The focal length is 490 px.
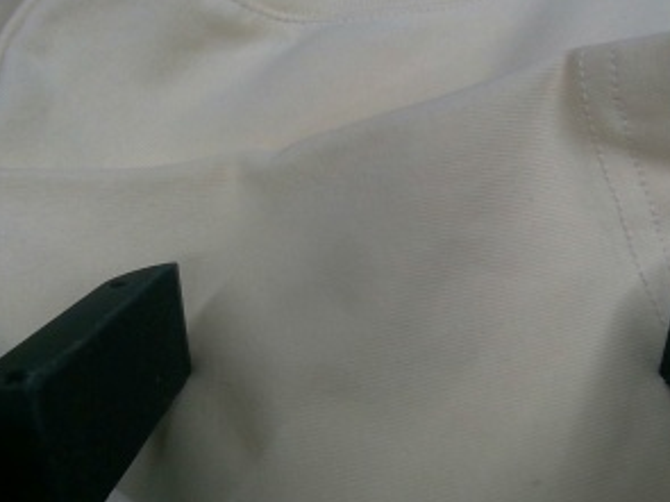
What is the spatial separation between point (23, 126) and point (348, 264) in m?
0.077

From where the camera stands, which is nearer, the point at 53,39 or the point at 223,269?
the point at 223,269

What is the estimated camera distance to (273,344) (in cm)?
9.2

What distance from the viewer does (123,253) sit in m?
0.100

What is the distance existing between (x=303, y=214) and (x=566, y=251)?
0.051 meters

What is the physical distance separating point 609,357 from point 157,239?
88 millimetres

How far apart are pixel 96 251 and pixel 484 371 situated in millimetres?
77

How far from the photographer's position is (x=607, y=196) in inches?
3.61

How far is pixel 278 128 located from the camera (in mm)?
108

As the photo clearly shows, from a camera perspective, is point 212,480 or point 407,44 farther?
point 407,44

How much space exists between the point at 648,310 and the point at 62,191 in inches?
4.53

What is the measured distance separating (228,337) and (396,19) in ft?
0.284

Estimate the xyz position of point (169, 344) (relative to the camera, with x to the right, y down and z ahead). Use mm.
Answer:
(-27, 15, 83)

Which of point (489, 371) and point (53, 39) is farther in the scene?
point (53, 39)

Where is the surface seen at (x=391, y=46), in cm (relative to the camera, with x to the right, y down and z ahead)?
(1.4, -4.9, 11.7)

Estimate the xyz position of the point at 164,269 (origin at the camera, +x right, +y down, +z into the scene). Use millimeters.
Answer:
(-27, 3, 83)

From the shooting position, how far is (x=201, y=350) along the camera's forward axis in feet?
0.307

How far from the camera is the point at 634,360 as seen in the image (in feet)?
0.270

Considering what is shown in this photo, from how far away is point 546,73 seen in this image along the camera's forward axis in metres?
0.098

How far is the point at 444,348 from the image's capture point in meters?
0.087

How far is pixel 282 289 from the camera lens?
95 millimetres
